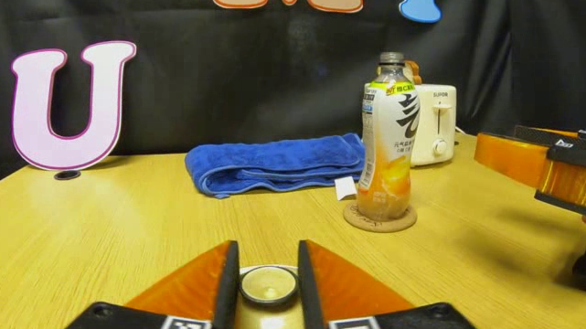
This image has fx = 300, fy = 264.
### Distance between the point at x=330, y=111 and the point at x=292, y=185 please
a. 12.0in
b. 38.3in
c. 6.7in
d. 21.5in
a.

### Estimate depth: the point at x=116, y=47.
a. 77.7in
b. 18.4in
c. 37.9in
b.

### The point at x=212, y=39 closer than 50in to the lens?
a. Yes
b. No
a.

